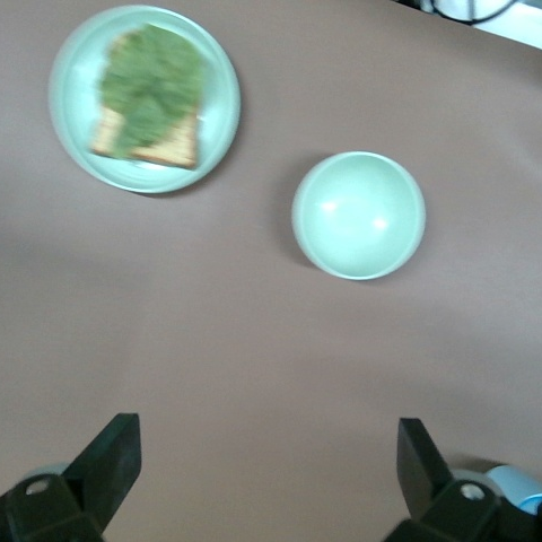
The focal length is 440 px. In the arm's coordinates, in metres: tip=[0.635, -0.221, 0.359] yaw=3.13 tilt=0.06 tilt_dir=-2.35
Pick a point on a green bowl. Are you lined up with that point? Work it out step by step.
Green bowl: at (359, 215)
Where the gripper would land: (277, 313)
Error right in the picture ~ 0.098 m
Error up in the picture ~ 0.114 m
Picture right, in the arm's axes = (cos(yaw), sin(yaw)) = (cos(3.13), sin(3.13)) = (-1.000, 0.012)
Picture up, in the arm's axes = (-sin(yaw), cos(yaw)) = (-0.012, -1.000)
Move = error right * picture right + error up * picture up = 0.098 * (-1.000, 0.012) + 0.114 * (-0.012, -1.000) = (-0.099, -0.113) m
Target = tip + move = (0.635, -0.221) + (-0.099, -0.113) = (0.536, -0.334) m
Distance to move = sqrt((-0.099)**2 + (-0.113)**2) = 0.150 m
Lined up (within 0.02 m)? 0.150 >= 0.02, so no
